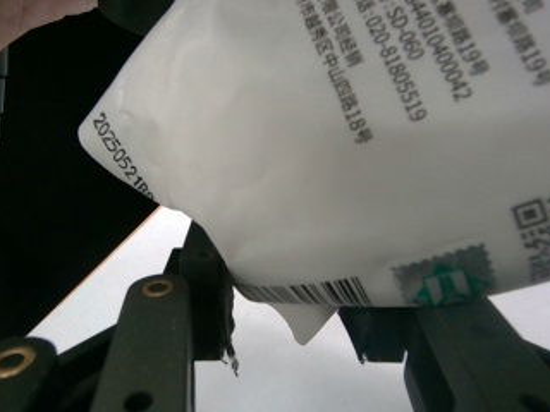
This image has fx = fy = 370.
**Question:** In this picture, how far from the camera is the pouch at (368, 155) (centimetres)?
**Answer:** about 6.3 cm

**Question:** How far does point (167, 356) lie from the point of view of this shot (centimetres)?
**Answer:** about 5.6 cm

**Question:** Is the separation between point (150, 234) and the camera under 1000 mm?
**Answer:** yes

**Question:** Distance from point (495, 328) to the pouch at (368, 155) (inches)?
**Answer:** about 1.4 in

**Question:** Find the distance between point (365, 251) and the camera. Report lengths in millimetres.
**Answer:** about 67 mm

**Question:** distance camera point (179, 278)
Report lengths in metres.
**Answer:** about 0.076 m

